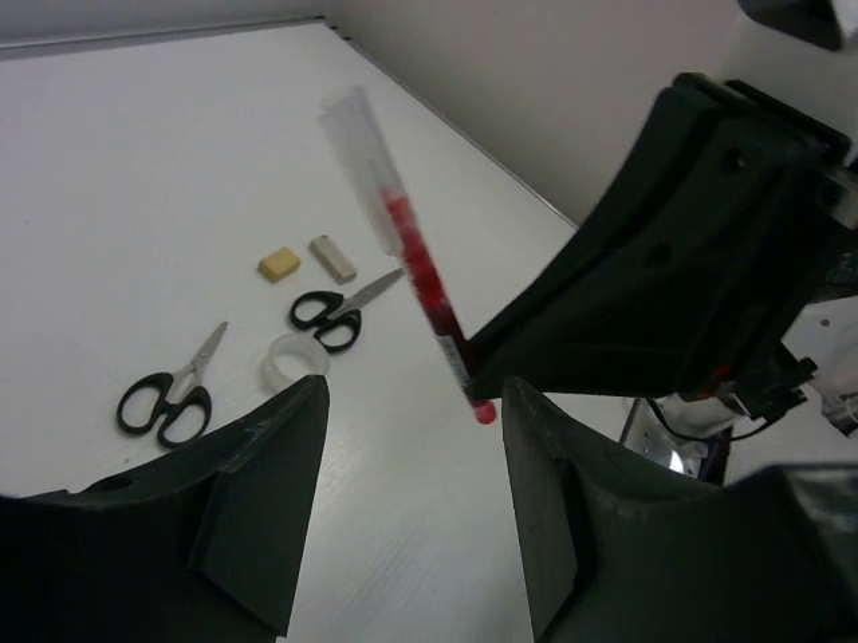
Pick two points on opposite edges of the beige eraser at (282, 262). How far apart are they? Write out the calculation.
Actual size ≈ 3.5 cm
Edges: (263, 274), (295, 255)
Apparent size = √((295 - 263)² + (274 - 255)²) = 37 px
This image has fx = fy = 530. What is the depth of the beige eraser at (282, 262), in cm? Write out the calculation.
Depth = focal length · actual size / apparent size = 530 · 3.5 / 37 = 50.1 cm
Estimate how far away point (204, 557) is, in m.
0.072
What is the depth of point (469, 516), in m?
0.419
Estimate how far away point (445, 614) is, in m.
0.366
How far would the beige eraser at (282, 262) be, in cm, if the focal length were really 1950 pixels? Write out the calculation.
Depth = focal length · actual size / apparent size = 1950 · 3.5 / 37 = 184.5 cm
